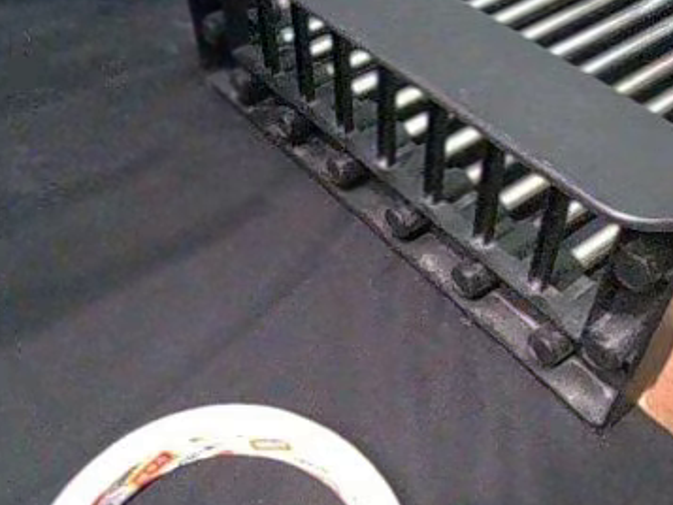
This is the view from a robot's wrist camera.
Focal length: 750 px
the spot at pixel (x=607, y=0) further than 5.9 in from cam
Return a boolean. True
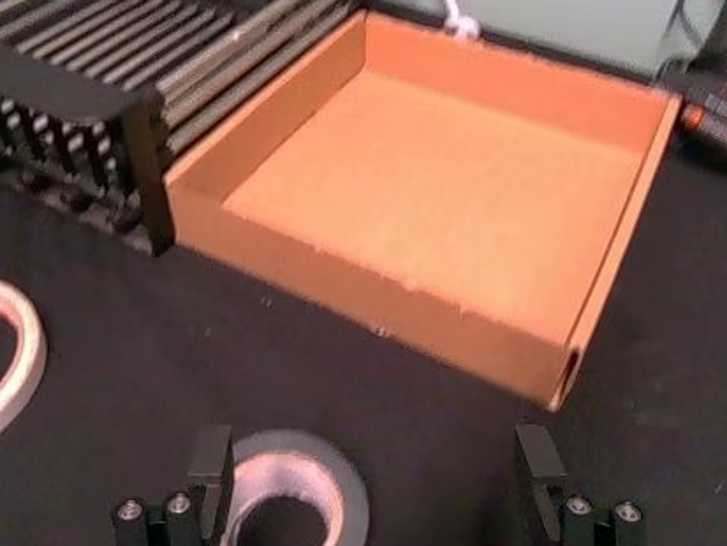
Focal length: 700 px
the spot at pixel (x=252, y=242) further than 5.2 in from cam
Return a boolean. True
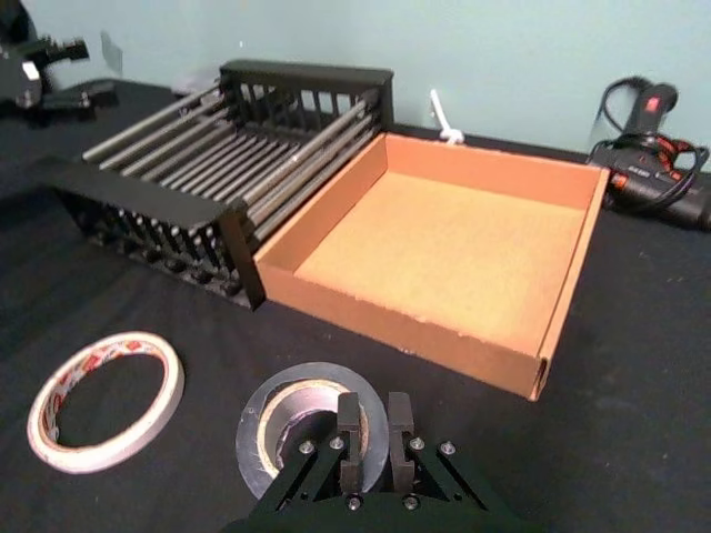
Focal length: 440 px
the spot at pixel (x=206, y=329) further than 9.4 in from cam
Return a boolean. True
